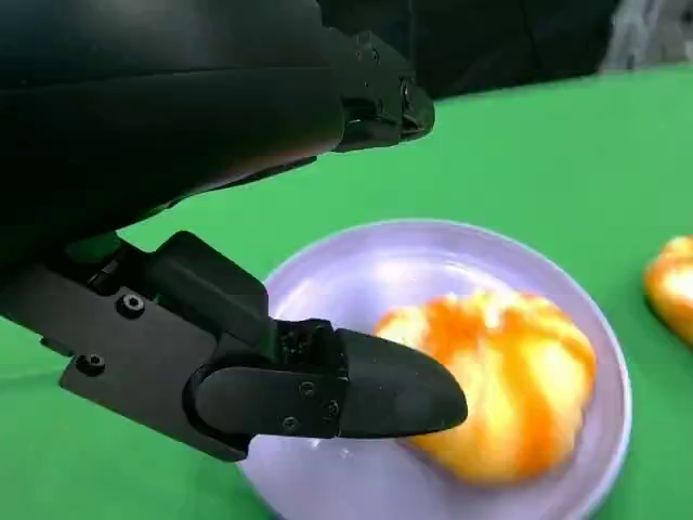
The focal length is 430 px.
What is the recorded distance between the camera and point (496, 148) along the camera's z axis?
406 millimetres

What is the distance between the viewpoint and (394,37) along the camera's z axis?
0.746 m

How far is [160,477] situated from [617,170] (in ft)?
1.316

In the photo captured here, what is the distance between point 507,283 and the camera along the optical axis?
10.33 inches

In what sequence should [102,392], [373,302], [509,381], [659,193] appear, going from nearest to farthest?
1. [102,392]
2. [509,381]
3. [373,302]
4. [659,193]

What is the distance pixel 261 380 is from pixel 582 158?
0.386m

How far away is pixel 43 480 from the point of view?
210mm

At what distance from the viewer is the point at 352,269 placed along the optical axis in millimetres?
289

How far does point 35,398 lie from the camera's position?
0.247 m

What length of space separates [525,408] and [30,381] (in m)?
0.279

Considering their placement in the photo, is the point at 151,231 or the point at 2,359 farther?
the point at 151,231

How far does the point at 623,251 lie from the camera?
0.290 metres

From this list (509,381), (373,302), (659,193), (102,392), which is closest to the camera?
(102,392)

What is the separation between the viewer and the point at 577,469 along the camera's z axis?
181 millimetres

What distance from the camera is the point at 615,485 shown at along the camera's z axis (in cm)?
18.6

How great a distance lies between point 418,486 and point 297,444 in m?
0.060

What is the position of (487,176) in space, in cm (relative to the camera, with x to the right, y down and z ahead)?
(11.8, -7.5, 37.2)

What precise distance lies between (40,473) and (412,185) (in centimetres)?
31.5

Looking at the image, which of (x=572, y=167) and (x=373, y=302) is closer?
(x=373, y=302)

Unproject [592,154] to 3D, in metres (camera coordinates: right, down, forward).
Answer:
(0.219, -0.098, 0.385)

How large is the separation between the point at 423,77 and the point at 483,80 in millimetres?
126

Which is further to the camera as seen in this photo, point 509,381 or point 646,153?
point 646,153

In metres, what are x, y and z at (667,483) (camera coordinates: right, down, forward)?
(0.138, 0.098, 0.185)
